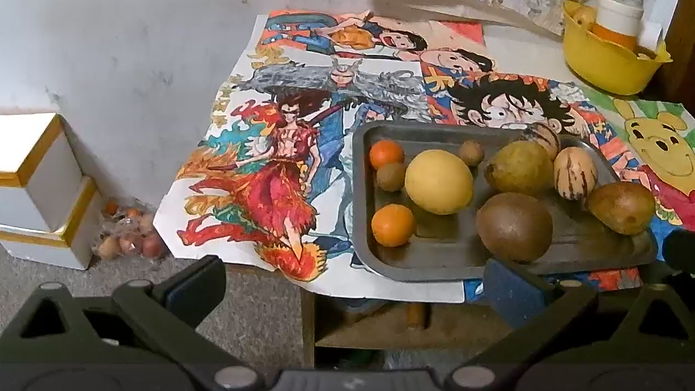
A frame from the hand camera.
If this photo were flipped left to right, which half would the round brown fruit near [513, 225] appear in, right or left? Answer: left
If the image were flipped top-to-bottom, would the orange near [392, 222] lie to the right or left of the round brown fruit near [513, 225]? Answer: left
